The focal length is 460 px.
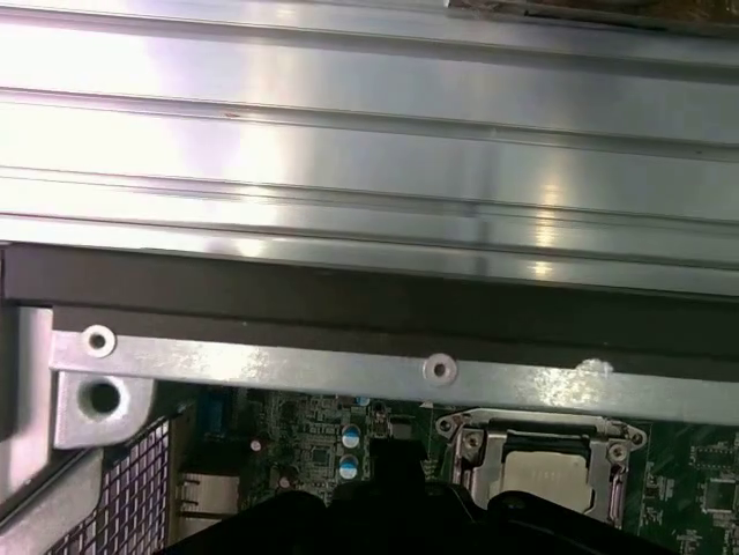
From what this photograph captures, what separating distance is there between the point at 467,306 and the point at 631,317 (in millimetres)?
34

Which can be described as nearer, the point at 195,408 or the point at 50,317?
the point at 50,317

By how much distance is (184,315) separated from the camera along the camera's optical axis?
9.2cm

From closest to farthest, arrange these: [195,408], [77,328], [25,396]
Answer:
[25,396]
[77,328]
[195,408]

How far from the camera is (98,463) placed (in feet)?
0.267

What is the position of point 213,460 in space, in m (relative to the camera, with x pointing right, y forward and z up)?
(-0.070, 0.203, -0.079)

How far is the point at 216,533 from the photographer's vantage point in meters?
0.135

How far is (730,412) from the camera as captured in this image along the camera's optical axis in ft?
0.302

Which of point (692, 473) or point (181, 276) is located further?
point (692, 473)

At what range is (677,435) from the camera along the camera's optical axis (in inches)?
8.88

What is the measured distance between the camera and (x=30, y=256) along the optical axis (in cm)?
9.0

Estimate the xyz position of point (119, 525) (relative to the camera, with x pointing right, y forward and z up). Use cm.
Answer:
(-8.2, 14.9, -8.0)

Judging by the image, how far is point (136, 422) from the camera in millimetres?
73

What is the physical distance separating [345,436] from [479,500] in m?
0.073

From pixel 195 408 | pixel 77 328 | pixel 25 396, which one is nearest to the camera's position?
pixel 25 396

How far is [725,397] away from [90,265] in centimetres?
13.2

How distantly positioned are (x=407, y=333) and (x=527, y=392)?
1.04 inches

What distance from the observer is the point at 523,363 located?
8.2 cm

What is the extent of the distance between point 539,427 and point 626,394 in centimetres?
15.5

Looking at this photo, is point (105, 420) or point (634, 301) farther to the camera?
point (634, 301)

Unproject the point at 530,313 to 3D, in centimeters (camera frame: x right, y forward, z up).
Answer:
(3.3, 9.3, -0.6)

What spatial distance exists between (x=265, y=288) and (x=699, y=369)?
91 mm

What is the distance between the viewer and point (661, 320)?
9.3 cm
